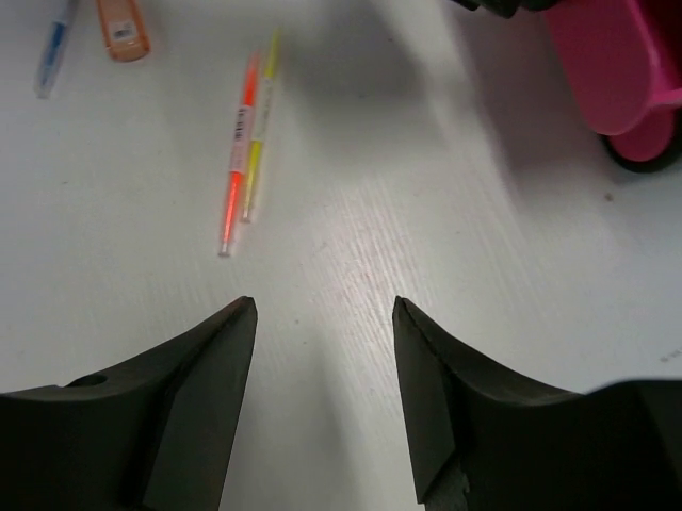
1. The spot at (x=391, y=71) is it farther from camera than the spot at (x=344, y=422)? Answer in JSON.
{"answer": true}
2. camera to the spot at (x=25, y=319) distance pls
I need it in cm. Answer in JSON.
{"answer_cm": 24.7}
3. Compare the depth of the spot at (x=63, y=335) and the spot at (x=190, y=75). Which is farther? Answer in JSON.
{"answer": "spot at (x=190, y=75)"}
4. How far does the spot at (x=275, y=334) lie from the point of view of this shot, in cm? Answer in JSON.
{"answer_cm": 25.4}
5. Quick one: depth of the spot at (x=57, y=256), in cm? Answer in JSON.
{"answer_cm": 25.6}
